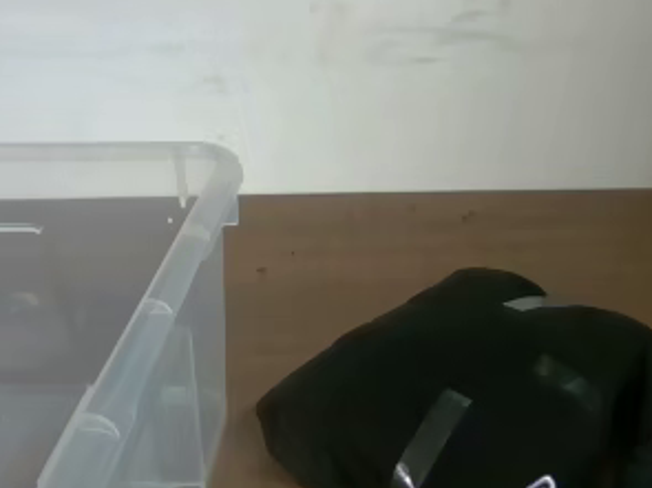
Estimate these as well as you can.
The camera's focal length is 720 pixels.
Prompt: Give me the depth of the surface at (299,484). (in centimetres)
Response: approx. 33 centimetres

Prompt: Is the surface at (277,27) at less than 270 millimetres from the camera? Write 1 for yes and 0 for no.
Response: 0

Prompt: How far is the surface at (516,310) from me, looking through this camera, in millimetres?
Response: approx. 366 millimetres

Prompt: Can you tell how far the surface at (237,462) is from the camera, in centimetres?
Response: approx. 34 centimetres

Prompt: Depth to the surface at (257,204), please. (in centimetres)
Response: approx. 61 centimetres

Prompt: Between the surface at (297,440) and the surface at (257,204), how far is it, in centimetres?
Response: approx. 33 centimetres

